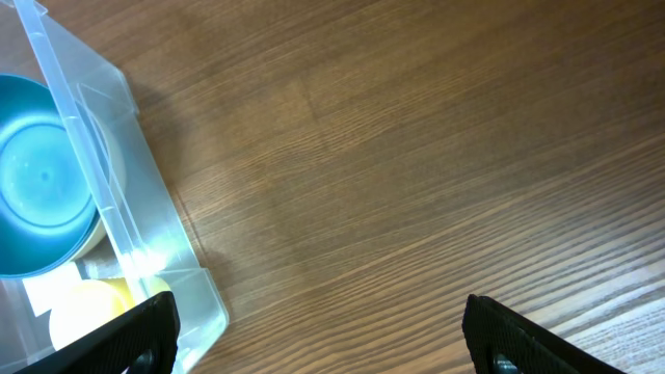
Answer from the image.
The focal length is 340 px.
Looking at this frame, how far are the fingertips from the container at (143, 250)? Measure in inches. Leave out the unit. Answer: 9.1
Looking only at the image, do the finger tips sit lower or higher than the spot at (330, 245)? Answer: lower
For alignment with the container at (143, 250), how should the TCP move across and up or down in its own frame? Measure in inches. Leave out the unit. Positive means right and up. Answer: (-5.9, -3.5)
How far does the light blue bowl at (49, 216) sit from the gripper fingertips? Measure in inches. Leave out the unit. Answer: 16.6
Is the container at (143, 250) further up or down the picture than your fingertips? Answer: up
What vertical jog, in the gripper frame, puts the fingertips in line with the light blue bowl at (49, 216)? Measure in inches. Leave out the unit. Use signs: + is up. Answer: -4.6
